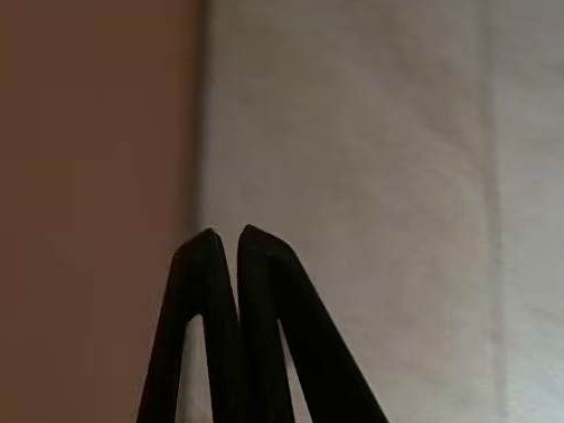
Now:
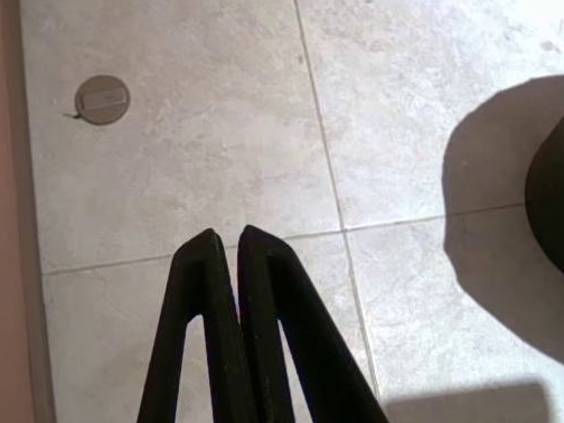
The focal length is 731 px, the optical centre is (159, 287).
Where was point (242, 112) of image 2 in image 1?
[413, 389]
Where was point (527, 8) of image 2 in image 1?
out of view
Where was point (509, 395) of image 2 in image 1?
out of view
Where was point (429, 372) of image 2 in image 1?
out of view
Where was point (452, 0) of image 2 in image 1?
out of view
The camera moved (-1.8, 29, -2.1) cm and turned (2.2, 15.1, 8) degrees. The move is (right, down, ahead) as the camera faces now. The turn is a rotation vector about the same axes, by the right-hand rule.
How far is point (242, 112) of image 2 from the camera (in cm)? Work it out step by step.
In image 1: (413, 389)
Lens distortion: small
Corrected for the turn = (413, 389) rotated by (-2.2, -15.1, -8) degrees = (225, 390)
Shift in y = 390 - 112 = 278 px
Pixels from centre = 390 - 287 = 103 px
Depth = (focal length × move down - pixels from centre × move ahead) / shift = (731 × 29 - 103 × (-2.1)) / 278 = (21199 - (-216.3)) / 278 = 21415.3 / 278 = 77.0 cm
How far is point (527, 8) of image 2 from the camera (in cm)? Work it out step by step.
In image 1: out of view, so can't triangulate
Depth ≈ 78.3 cm
